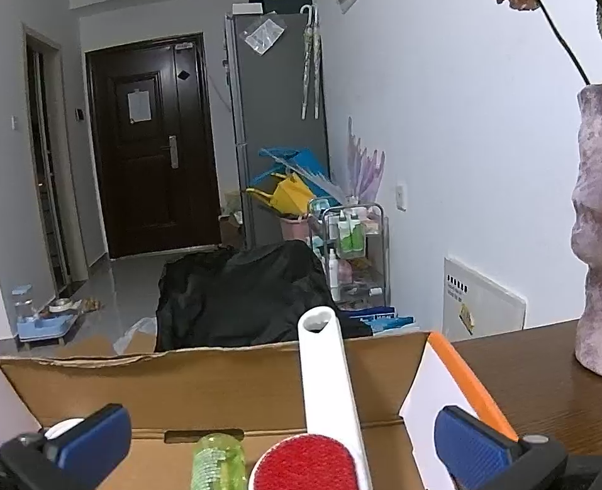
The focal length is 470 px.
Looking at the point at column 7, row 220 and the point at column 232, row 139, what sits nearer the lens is the point at column 7, row 220.
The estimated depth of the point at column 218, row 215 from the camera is 4.5 m.
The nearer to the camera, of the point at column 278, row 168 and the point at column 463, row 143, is the point at column 463, row 143.
